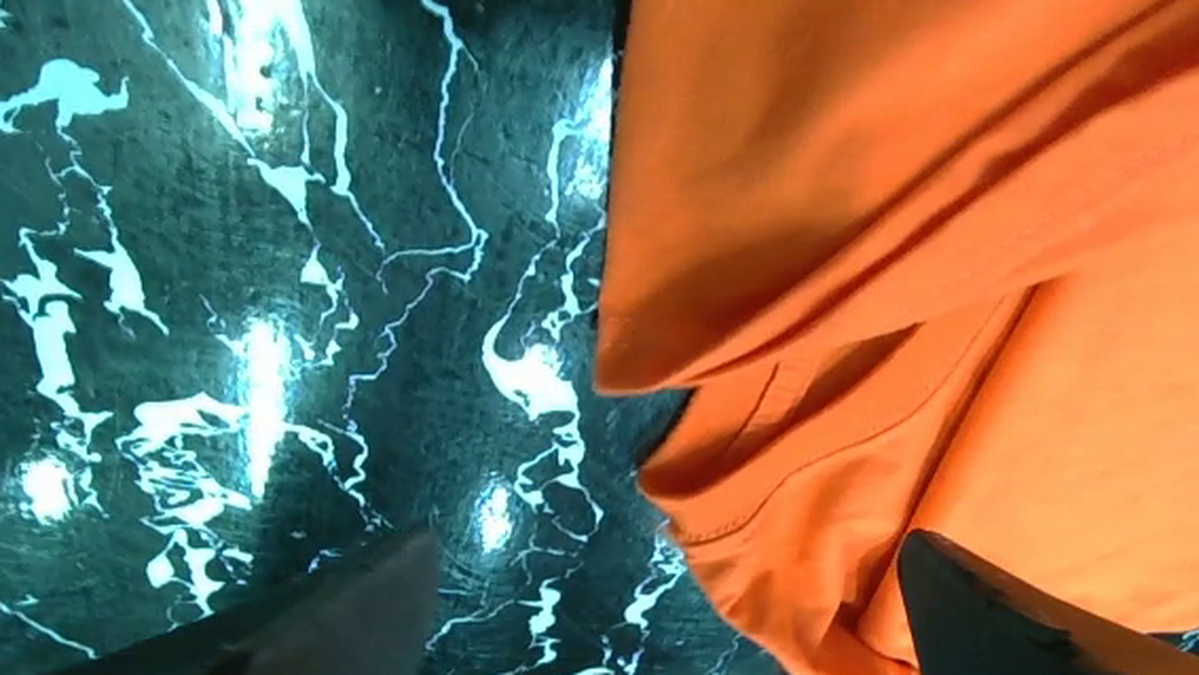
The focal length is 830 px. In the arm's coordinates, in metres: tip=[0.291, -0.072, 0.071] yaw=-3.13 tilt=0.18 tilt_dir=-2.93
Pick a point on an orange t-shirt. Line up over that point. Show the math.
Orange t-shirt: at (982, 204)
Spot straight below the gripper: (632, 370)
Error right in the picture ~ 0.067 m
Error up in the picture ~ 0.039 m
Picture right, in the arm's axes = (cos(yaw), sin(yaw)) = (cos(-3.13), sin(-3.13)) = (-1.000, -0.012)
Picture up, in the arm's axes = (-sin(yaw), cos(yaw)) = (0.012, -1.000)
Move = error right * picture right + error up * picture up = 0.067 * (-1.000, -0.012) + 0.039 * (0.012, -1.000) = (-0.067, -0.040) m
New position = tip + move = (0.291, -0.072) + (-0.067, -0.040) = (0.224, -0.112) m
Distance to move = sqrt((-0.067)**2 + (-0.040)**2) = 0.078 m
Lined up before the move (within 0.02 m)? 0.078 >= 0.02, so no
